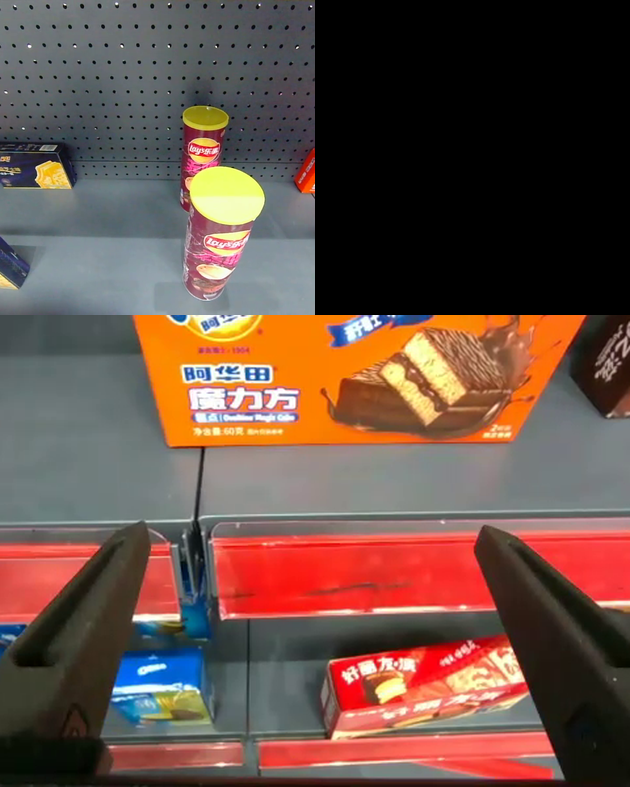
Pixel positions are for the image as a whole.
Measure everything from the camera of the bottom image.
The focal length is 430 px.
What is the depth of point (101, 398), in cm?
23.5
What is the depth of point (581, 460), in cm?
21.4
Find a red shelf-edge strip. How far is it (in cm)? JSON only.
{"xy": [393, 571], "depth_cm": 19.6}
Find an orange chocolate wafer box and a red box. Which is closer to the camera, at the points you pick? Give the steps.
Orange chocolate wafer box: at (354, 374), depth ≈ 18.7 cm
Red box: at (432, 683), depth ≈ 45.2 cm
Comparison: 18.7 < 45.2
Answer: orange chocolate wafer box
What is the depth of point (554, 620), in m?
0.09
